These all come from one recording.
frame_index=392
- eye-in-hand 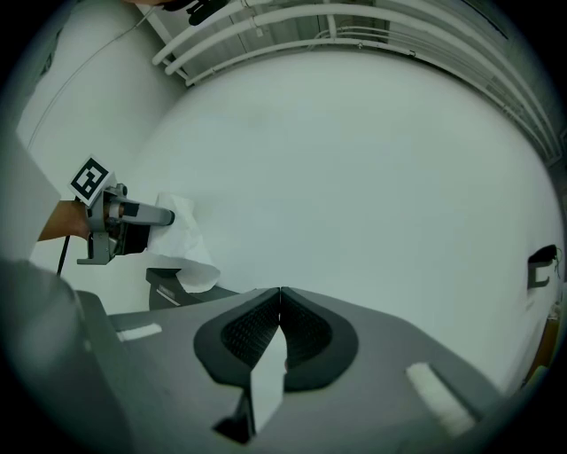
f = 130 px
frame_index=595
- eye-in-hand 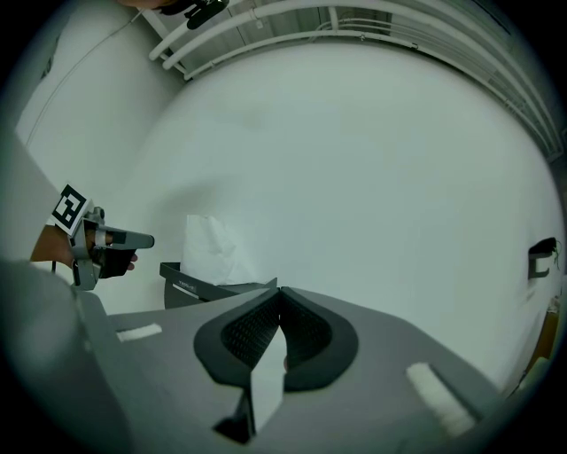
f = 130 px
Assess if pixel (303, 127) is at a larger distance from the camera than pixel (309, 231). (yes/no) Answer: yes
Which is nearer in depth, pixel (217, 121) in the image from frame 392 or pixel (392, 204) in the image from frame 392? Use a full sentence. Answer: Between pixel (217, 121) in the image from frame 392 and pixel (392, 204) in the image from frame 392, the one more in the foreground is pixel (392, 204) in the image from frame 392.
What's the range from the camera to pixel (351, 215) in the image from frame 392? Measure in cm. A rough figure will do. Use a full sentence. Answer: The distance between the lens and pixel (351, 215) in the image from frame 392 is 23 cm.
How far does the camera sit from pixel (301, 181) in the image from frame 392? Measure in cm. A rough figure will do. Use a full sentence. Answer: The estimated depth of pixel (301, 181) in the image from frame 392 from the camera is 27 cm.
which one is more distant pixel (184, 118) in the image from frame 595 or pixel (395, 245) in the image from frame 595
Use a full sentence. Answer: Comparing pixel (395, 245) in the image from frame 595 and pixel (184, 118) in the image from frame 595, the more distant object is pixel (184, 118) in the image from frame 595.
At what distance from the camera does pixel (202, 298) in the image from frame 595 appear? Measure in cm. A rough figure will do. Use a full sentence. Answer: Along the camera's viewing axis, pixel (202, 298) in the image from frame 595 is 15 cm out.
